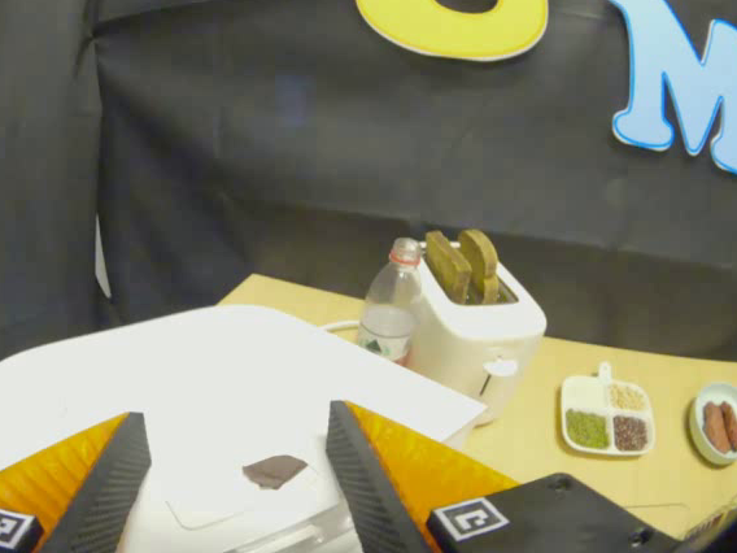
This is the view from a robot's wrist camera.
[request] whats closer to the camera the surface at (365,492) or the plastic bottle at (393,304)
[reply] surface at (365,492)
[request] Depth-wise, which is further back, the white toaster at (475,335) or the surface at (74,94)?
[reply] surface at (74,94)
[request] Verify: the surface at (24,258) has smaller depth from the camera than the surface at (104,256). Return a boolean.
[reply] true
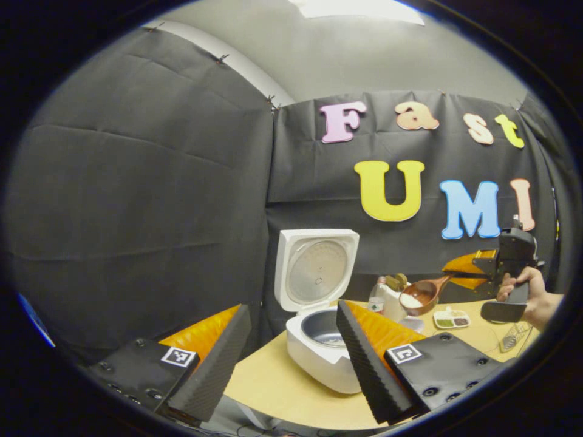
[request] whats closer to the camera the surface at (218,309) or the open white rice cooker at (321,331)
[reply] open white rice cooker at (321,331)
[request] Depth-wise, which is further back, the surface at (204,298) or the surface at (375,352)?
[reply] surface at (204,298)
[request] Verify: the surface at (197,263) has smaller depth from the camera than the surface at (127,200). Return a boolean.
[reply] false
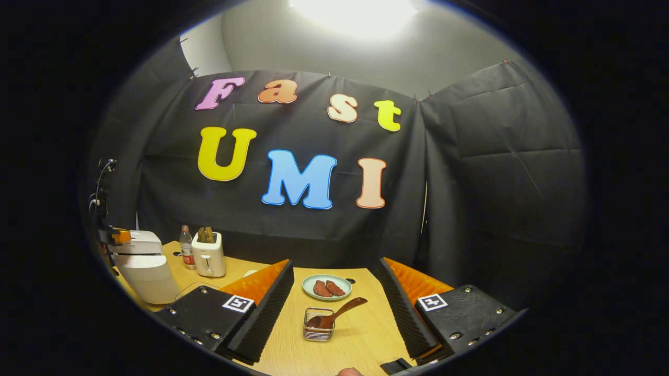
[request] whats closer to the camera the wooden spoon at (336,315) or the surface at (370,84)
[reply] wooden spoon at (336,315)
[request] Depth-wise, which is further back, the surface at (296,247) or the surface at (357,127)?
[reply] surface at (357,127)
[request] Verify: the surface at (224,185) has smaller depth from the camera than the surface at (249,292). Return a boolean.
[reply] false
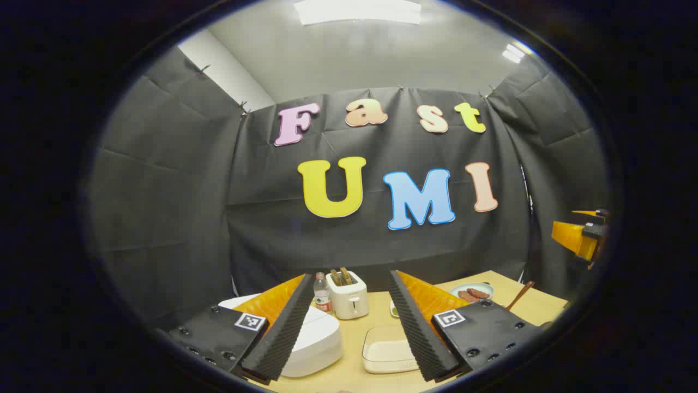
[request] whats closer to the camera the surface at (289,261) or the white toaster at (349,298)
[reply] white toaster at (349,298)
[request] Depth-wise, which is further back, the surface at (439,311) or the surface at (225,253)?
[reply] surface at (225,253)
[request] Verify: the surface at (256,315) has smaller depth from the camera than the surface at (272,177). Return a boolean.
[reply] true
